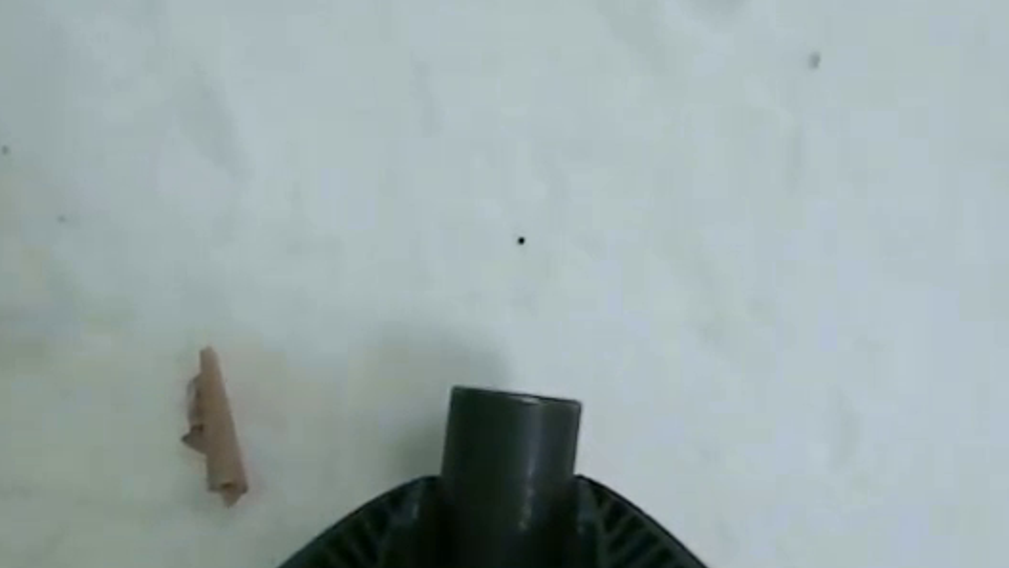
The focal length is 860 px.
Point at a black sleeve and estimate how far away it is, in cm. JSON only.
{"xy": [511, 450], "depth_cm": 11.3}
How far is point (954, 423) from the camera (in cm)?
13.7
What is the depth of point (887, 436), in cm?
13.6
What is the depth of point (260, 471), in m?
0.128
